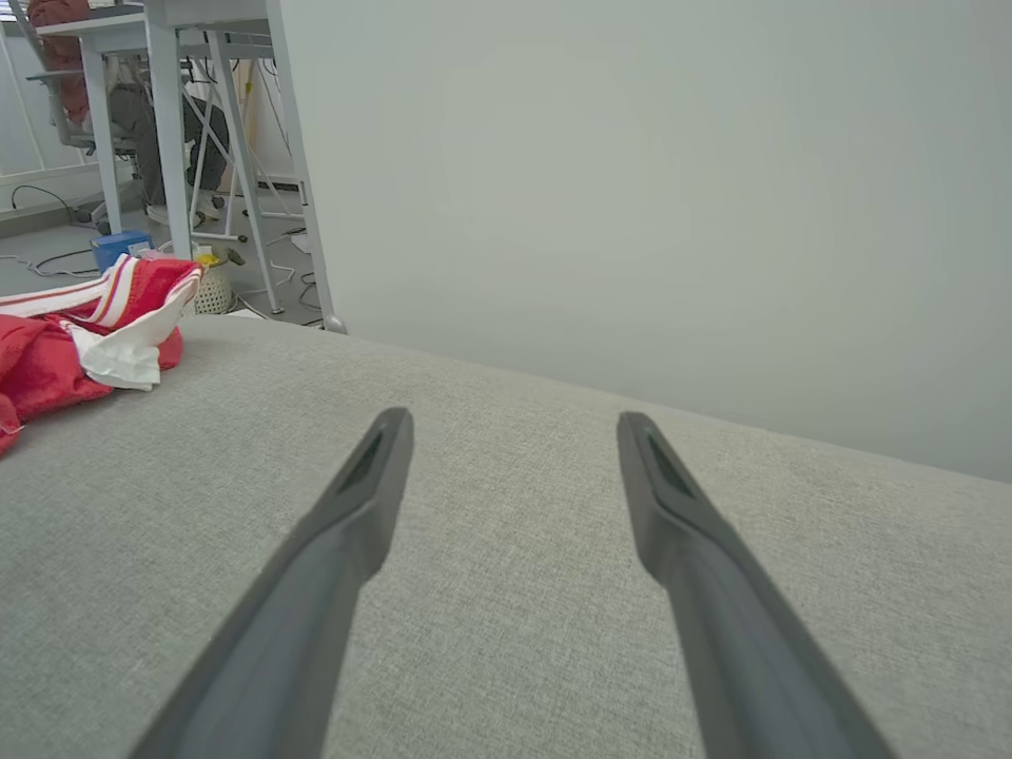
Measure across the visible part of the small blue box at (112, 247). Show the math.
True size ≈ 14.3 cm
Endpoints: (95, 257), (143, 232)
Size in pixels = √((143 - 95)² + (257 - 232)²) = 54 px
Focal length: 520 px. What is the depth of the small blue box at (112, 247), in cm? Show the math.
Distance = focal length × true size / size in pixels = 520 × 14.3 / 54 = 137.7 cm
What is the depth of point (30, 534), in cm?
26.5
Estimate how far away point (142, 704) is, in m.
0.19
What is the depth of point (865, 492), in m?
0.30
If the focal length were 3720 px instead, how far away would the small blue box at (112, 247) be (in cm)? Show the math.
Distance = focal length × true size / size in pixels = 3720 × 14.3 / 54 = 985.1 cm
